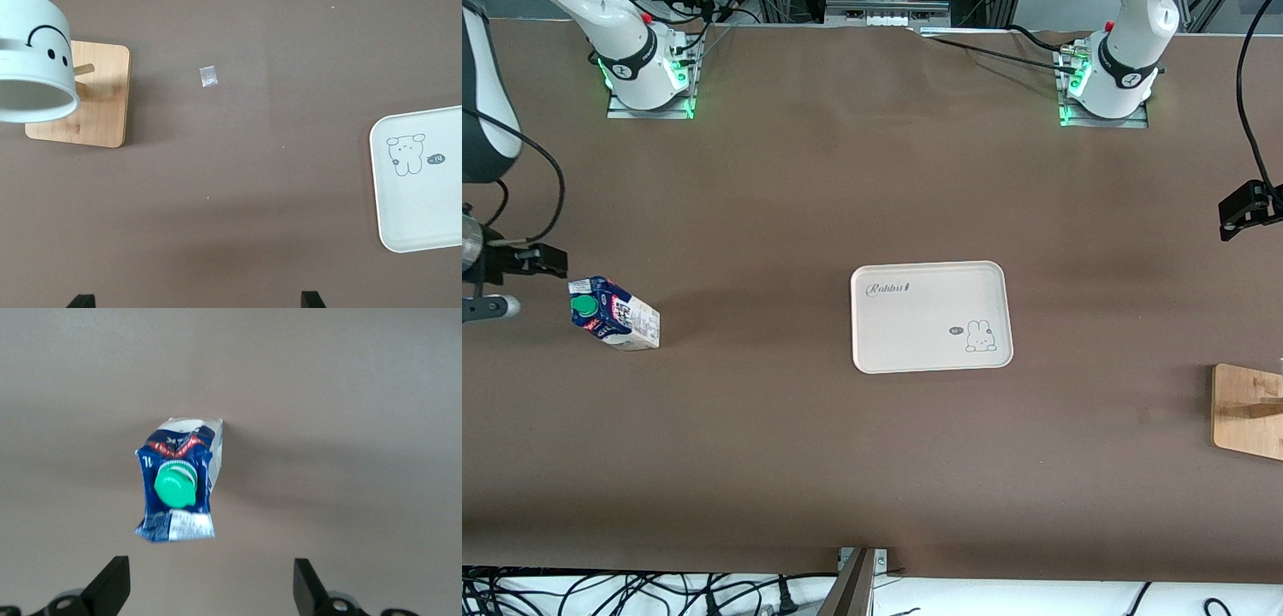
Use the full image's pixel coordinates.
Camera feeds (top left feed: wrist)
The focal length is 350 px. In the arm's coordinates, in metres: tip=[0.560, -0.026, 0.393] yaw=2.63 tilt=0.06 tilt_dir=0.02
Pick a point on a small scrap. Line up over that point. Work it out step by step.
Small scrap: at (209, 78)
Where the gripper would land: (230, 178)
Offset right in the image ≈ -0.031 m
Offset up in the image ≈ 0.157 m
Image right, in the arm's axes = (cos(yaw), sin(yaw)) = (cos(2.63), sin(2.63)) = (-0.872, 0.490)
Image up, in the arm's axes = (-sin(yaw), cos(yaw)) = (-0.490, -0.872)
Move = offset right × image right + offset up × image up = -0.031 × (-0.872, 0.490) + 0.157 × (-0.490, -0.872) = (-0.050, -0.152) m
Target = tip + move = (0.560, -0.026) + (-0.050, -0.152) = (0.510, -0.178) m
Distance to move = √((-0.050)² + (-0.152)²) = 0.160 m
Lined up already (within 0.02 m)? 0.160 ≥ 0.02, so no
